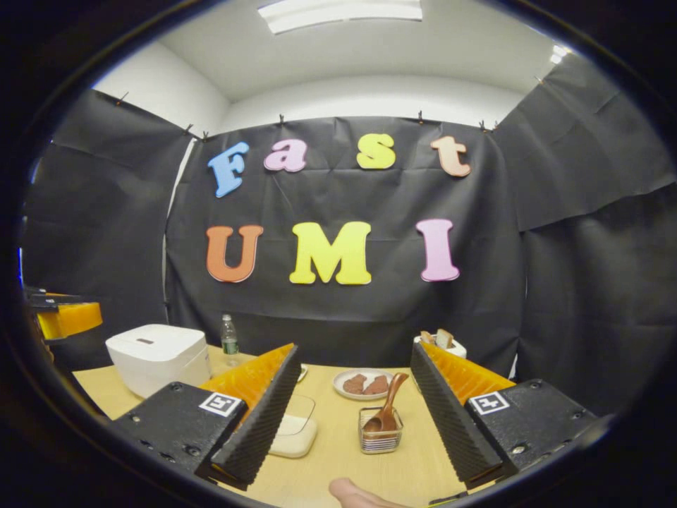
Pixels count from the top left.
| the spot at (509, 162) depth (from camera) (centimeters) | 88.1 |
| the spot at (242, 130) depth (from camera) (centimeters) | 116.5 |
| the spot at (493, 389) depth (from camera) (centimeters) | 7.0 |
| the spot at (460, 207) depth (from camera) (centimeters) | 93.5 |
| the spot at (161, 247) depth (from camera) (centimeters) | 90.0 |
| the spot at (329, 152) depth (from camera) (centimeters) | 111.5 |
